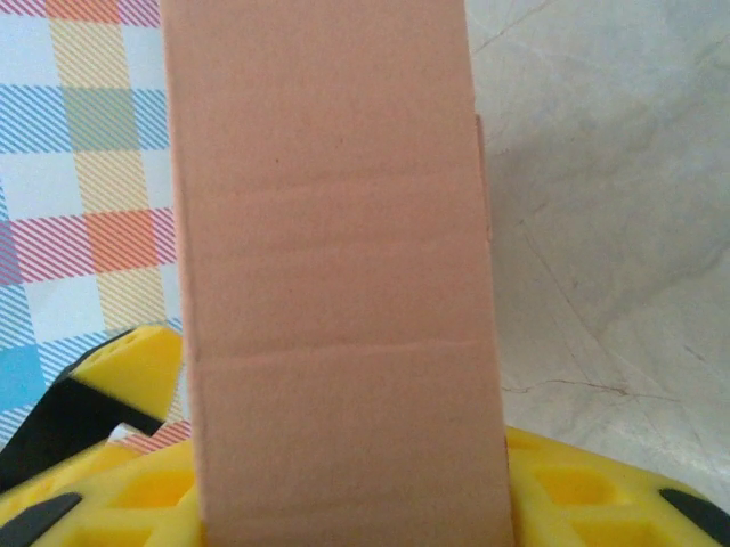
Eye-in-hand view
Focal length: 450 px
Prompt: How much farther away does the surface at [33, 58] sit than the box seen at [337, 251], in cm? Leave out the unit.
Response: 53.5

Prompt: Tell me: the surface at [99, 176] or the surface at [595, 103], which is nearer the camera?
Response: surface at [595, 103]

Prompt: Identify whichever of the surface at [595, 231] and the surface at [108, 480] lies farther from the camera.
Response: surface at [595, 231]

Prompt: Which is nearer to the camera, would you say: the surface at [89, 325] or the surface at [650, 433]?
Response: surface at [650, 433]

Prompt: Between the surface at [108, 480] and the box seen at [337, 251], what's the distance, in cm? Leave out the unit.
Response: 5.1

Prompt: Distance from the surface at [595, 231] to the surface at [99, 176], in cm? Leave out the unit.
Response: 69.4

